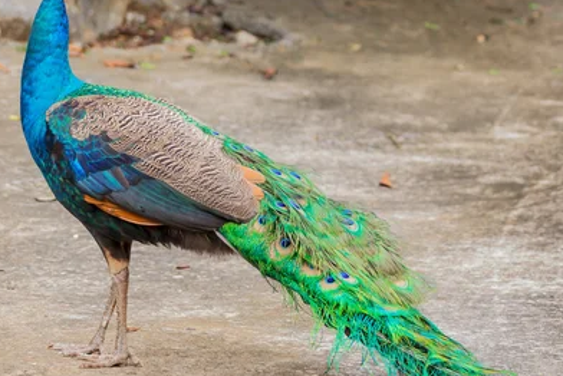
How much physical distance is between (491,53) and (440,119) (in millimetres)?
2258

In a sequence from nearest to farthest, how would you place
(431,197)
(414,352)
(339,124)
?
(414,352) → (431,197) → (339,124)

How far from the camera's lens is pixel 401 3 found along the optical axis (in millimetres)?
12649

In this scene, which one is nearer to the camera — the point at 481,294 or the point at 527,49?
the point at 481,294

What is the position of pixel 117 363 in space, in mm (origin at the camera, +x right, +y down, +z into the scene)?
(-654, 699, 4931)

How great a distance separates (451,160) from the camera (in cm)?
835

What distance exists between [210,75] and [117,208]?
18.0 ft

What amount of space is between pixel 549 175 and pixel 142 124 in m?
4.00

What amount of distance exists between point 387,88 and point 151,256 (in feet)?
13.6

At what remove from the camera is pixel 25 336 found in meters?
5.23

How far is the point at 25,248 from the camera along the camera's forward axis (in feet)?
20.9

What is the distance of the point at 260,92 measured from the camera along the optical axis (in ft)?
31.8

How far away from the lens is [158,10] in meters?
11.7

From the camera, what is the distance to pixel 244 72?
33.8 ft

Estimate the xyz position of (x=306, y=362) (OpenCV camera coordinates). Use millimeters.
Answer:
(103, 718, 5103)

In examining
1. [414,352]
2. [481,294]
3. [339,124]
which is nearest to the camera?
[414,352]

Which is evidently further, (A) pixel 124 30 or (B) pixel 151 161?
(A) pixel 124 30

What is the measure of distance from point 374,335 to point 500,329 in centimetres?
131

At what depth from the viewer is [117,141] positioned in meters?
4.74

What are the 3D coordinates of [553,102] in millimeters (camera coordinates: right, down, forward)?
(2173, -682, 9865)

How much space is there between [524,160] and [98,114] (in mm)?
4331

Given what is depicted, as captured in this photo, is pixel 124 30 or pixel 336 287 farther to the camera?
pixel 124 30

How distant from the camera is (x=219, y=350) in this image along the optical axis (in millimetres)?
5141
